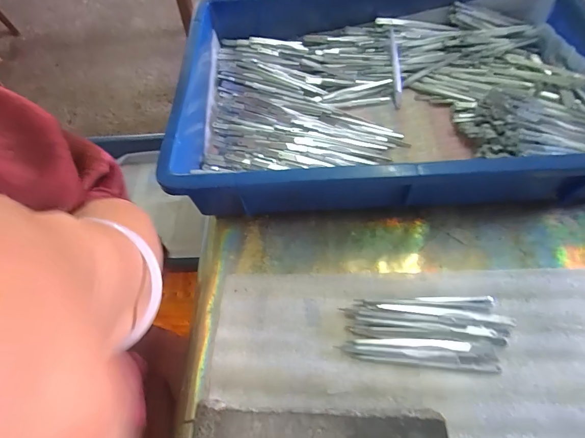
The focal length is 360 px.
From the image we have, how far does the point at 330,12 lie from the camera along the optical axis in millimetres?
439

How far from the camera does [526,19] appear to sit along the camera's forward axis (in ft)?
1.429

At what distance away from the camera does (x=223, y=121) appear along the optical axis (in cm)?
40.8

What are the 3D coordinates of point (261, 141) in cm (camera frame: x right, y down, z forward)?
(-3.3, -8.3, 38.4)

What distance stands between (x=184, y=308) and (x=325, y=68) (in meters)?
0.454

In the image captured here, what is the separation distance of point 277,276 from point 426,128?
23.2 cm

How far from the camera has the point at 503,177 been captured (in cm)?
29.1

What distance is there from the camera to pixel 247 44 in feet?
1.553

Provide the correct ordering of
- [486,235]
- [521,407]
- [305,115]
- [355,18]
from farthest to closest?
[355,18], [305,115], [486,235], [521,407]

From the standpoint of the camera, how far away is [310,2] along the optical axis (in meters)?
0.431

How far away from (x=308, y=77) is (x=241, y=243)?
22.5 centimetres

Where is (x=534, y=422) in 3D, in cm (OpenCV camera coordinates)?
(16.9, 14.3, 25.2)

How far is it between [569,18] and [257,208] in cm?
43.9

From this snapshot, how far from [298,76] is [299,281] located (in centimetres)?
25.6

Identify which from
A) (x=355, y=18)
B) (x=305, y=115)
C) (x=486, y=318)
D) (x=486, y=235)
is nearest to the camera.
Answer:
(x=486, y=318)

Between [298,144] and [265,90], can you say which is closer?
[298,144]

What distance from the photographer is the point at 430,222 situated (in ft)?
1.135

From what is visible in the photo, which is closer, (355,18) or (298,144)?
(298,144)

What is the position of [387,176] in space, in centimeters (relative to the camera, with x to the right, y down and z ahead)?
(7.4, -3.3, 28.3)

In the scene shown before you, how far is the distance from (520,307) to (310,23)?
15.31 inches

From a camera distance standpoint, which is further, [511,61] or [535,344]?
[511,61]

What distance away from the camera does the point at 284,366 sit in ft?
0.932

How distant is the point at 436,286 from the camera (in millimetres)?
306
